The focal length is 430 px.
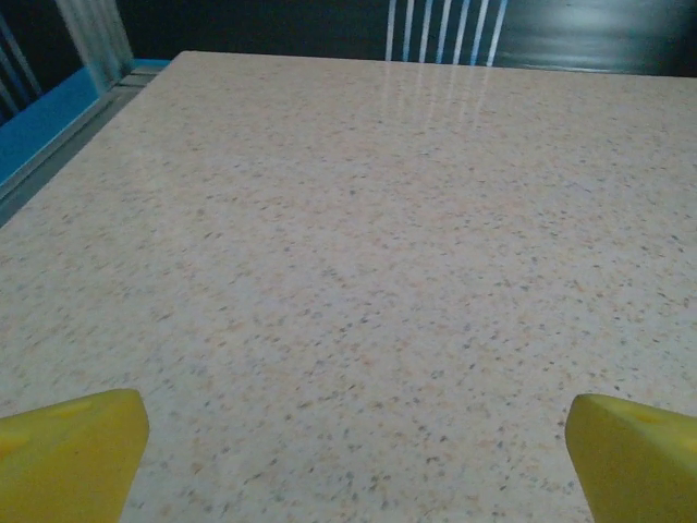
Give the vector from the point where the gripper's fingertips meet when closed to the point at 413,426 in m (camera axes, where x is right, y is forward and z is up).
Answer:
(0.027, 0.089, -0.037)

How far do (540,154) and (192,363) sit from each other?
11.69 inches

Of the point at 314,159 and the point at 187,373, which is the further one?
the point at 314,159

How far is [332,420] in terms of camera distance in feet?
0.603

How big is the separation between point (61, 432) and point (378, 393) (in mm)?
140

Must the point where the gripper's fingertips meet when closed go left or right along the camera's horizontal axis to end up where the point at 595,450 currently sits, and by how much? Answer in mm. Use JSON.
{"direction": "right", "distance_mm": 47}

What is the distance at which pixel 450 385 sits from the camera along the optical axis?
0.196 meters

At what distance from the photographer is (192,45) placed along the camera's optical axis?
18.95 inches

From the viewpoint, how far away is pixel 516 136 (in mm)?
356

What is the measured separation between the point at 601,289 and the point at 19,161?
47.6 centimetres

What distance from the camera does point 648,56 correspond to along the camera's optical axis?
437 mm

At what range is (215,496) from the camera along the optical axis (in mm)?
162

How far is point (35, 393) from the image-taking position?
0.625 ft

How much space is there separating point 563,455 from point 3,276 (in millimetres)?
302

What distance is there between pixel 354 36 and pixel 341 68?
4.0cm

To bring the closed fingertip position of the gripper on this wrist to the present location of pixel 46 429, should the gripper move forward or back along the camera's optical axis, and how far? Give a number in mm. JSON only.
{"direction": "back", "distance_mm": 21}

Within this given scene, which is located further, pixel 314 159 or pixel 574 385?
pixel 314 159

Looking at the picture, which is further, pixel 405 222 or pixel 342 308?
pixel 405 222

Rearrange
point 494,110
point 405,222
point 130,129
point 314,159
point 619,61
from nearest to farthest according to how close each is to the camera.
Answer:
1. point 405,222
2. point 314,159
3. point 130,129
4. point 494,110
5. point 619,61

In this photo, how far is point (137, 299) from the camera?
22.9 centimetres

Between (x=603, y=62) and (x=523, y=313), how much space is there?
0.370 metres

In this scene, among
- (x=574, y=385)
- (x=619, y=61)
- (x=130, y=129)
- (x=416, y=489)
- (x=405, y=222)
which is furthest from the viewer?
(x=619, y=61)

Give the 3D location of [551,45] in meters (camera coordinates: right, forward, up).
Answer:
(0.213, 0.439, 0.226)

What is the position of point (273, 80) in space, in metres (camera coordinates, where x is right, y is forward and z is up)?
(-0.076, 0.429, 0.183)

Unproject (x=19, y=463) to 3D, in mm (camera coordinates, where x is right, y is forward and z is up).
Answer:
(-49, 62, -30)

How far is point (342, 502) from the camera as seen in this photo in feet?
0.528

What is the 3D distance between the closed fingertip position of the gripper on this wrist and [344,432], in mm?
95
